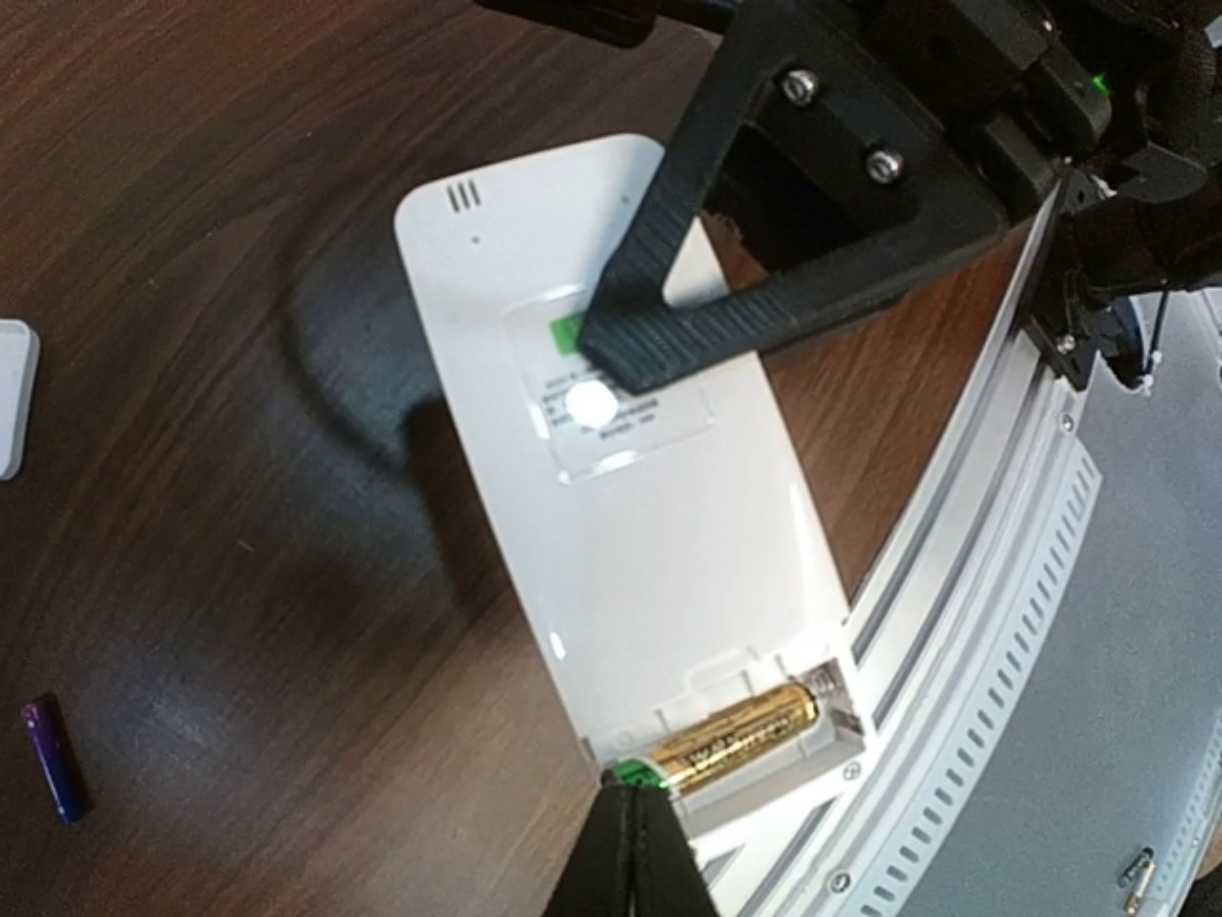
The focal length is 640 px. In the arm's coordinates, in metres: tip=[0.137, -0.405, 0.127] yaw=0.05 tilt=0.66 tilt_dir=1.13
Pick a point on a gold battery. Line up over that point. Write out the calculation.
Gold battery: at (722, 744)
Where the gripper would land: (512, 686)
Offset right in the image ≈ 0.017 m
Offset up in the image ≈ 0.008 m, ignoring height (the point only appears below the landing spot because of the viewpoint)
Image right, in the arm's axes = (cos(yaw), sin(yaw)) = (cos(0.05), sin(0.05)) = (0.999, 0.050)
Image up, in the arm's axes = (-sin(yaw), cos(yaw)) = (-0.050, 0.999)
Move = offset right × image right + offset up × image up = 0.017 × (0.999, 0.050) + 0.008 × (-0.050, 0.999) = (0.017, 0.009) m
Target = tip + move = (0.137, -0.405) + (0.017, 0.009) = (0.154, -0.396) m
Length of the move = √(0.017² + 0.009²) = 0.019 m
Already lined up (within 0.02 m)? 0.019 < 0.02, so yes
